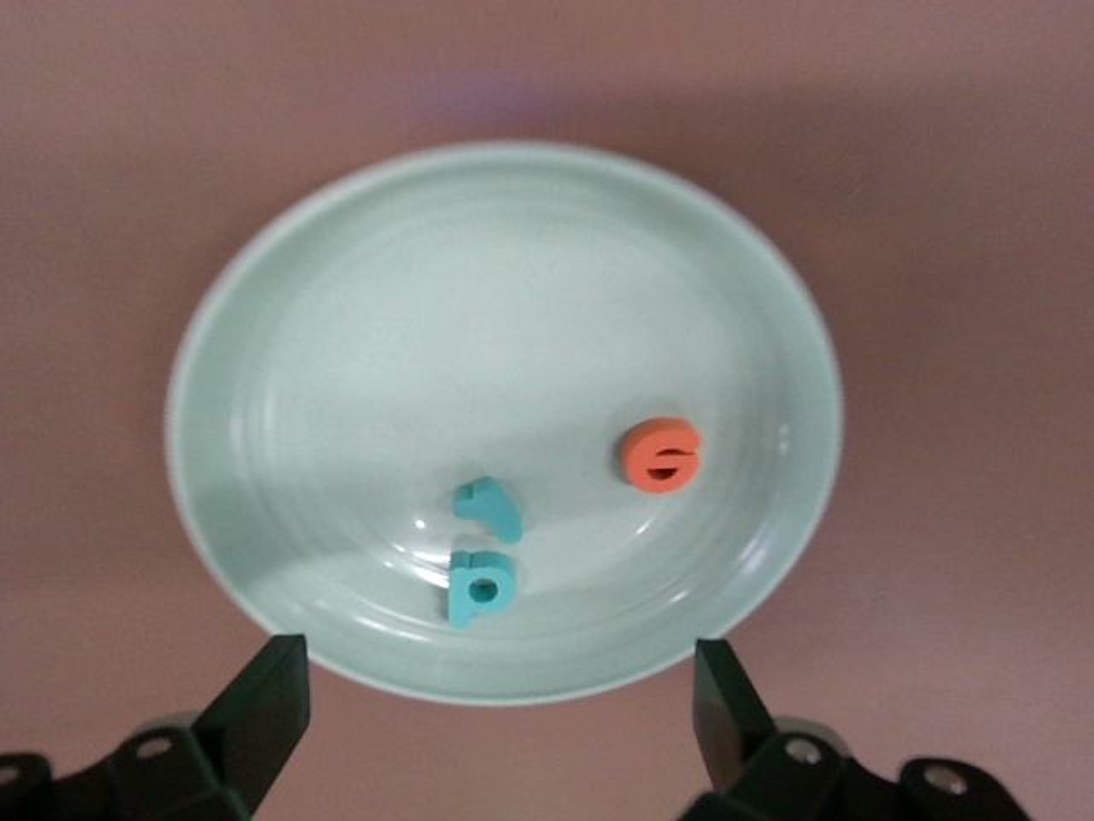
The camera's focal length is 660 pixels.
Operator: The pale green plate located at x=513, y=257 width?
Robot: 19.2 cm
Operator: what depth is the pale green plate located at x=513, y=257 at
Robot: 18.7 cm
